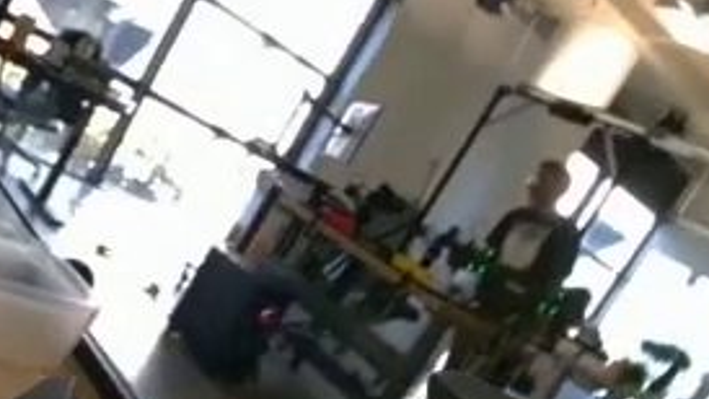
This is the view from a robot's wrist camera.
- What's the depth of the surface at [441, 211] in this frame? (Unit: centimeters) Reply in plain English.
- The camera is separated from the surface at [441, 211] by 442.6cm.
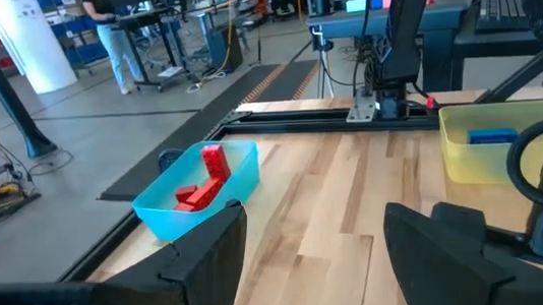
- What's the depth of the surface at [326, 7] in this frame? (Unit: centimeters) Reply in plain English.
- The camera is separated from the surface at [326, 7] by 101.7cm.
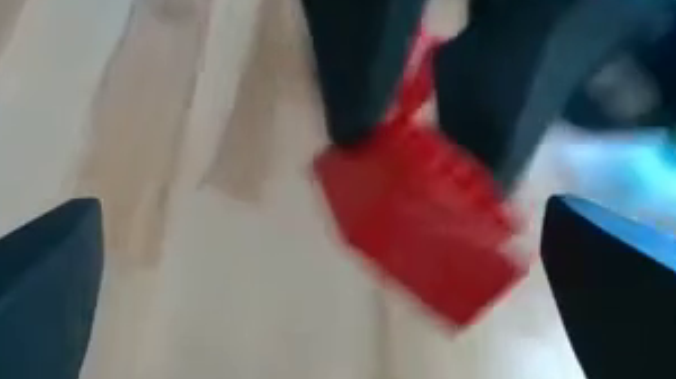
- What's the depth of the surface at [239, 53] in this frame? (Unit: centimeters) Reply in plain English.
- The camera is separated from the surface at [239, 53] by 37.2cm.
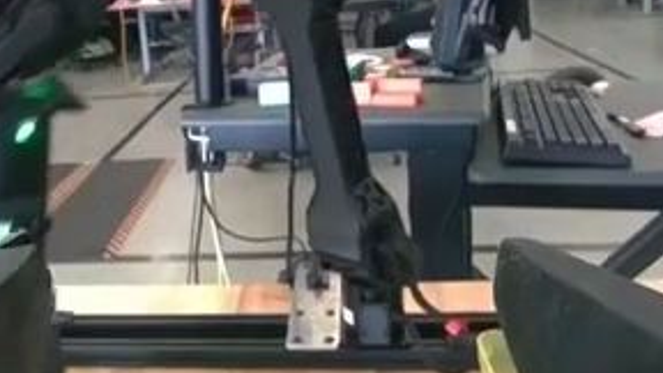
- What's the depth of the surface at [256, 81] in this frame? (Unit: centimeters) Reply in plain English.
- The camera is separated from the surface at [256, 81] by 116.8cm.
